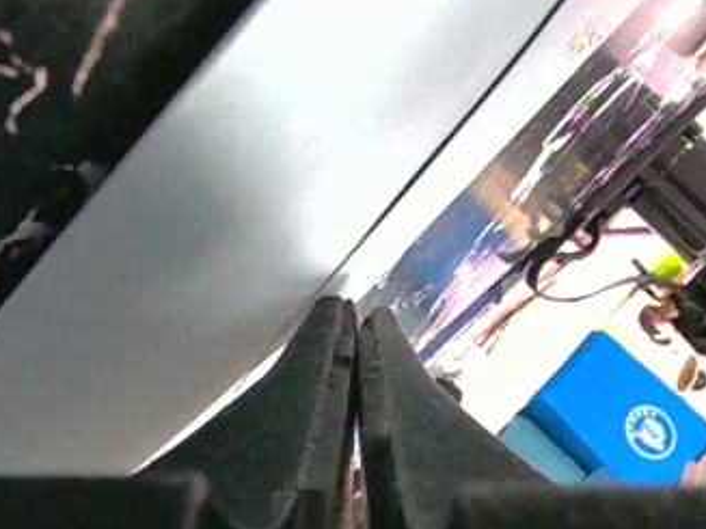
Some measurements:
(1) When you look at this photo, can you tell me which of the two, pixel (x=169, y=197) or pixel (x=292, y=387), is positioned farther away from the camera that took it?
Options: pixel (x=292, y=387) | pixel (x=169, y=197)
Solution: pixel (x=292, y=387)
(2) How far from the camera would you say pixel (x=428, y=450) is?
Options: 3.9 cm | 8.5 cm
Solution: 8.5 cm
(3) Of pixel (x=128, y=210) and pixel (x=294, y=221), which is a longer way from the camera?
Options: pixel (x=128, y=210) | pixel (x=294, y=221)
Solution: pixel (x=294, y=221)
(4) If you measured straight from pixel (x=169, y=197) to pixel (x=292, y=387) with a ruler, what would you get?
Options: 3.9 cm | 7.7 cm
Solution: 3.9 cm
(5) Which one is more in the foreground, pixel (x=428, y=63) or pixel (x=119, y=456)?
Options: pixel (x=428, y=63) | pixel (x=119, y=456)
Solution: pixel (x=428, y=63)
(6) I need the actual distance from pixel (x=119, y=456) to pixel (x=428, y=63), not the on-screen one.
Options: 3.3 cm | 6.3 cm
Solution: 6.3 cm
